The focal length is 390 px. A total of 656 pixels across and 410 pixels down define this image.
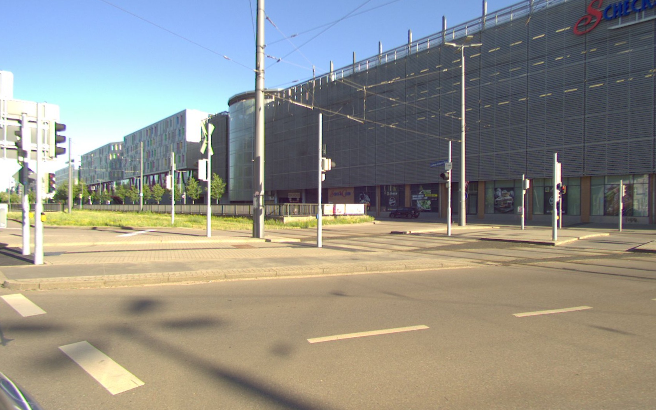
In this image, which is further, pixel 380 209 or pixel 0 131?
pixel 380 209

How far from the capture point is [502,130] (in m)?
43.5

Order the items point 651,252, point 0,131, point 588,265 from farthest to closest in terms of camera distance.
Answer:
point 0,131, point 651,252, point 588,265

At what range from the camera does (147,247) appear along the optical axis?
924 cm

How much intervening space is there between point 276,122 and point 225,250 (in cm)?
7187

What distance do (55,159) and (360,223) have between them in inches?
672

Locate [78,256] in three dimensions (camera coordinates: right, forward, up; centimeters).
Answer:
(-487, 763, -97)

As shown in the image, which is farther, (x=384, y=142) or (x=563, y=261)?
(x=384, y=142)

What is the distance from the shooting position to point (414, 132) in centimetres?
5247

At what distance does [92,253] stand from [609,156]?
42332mm

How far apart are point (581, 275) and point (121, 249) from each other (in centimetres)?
950

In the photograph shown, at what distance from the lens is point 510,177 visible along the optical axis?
43.6 m

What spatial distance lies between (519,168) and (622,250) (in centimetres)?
3281

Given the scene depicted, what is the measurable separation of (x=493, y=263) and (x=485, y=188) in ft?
131

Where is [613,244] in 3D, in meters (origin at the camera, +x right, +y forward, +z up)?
(10.05, 13.51, -1.36)

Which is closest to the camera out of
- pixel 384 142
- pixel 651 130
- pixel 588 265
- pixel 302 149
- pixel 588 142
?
pixel 588 265

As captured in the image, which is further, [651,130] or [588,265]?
[651,130]

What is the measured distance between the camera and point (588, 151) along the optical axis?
37.3m

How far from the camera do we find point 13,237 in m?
10.5

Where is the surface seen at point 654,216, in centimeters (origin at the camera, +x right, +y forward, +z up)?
(2891, 3405, -96)

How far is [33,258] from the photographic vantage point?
6.60m

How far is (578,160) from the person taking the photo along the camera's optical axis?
1506 inches

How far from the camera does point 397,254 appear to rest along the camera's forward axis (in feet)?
28.7
